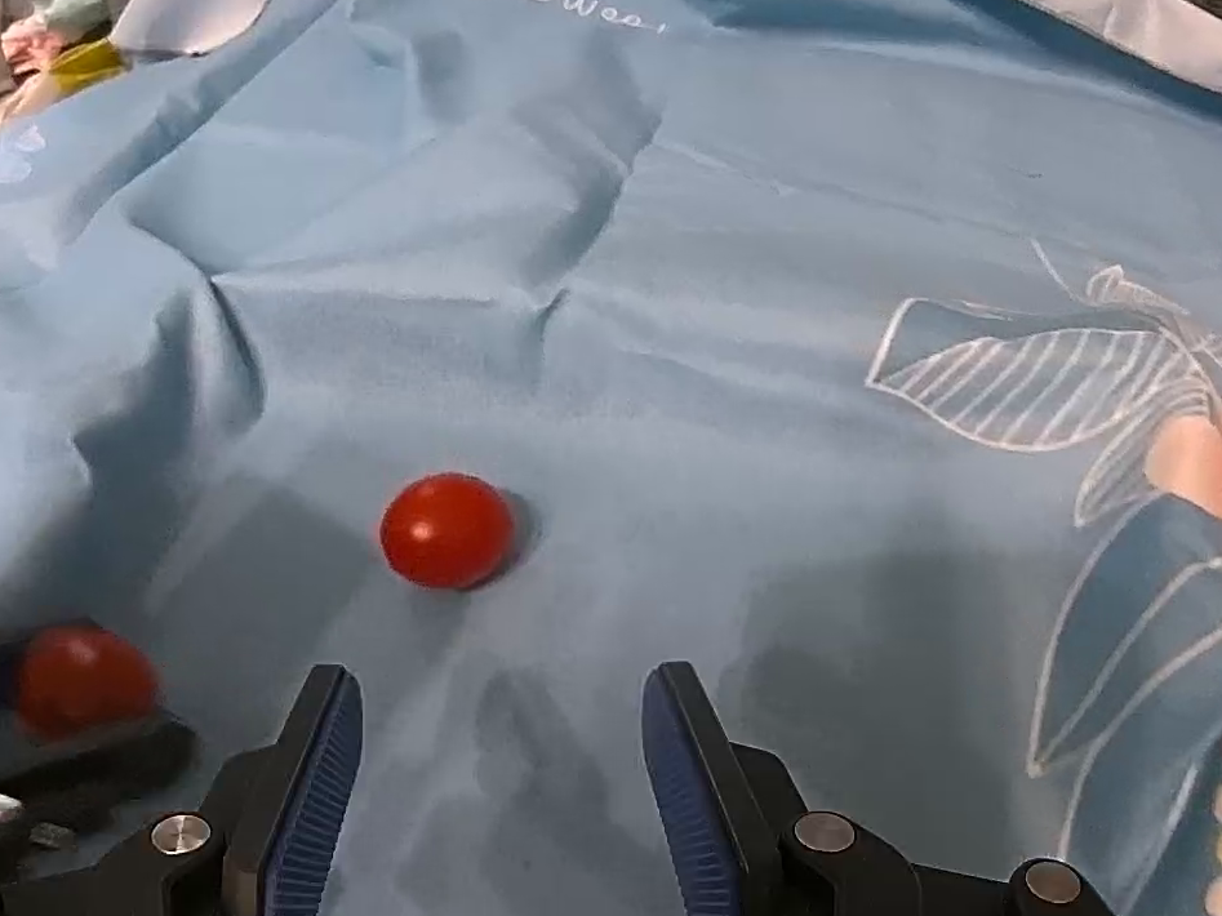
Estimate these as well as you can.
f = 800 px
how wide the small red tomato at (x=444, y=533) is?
1.2 inches

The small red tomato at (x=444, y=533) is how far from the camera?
6.8 inches

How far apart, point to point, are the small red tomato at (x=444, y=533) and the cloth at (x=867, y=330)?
4.5 inches

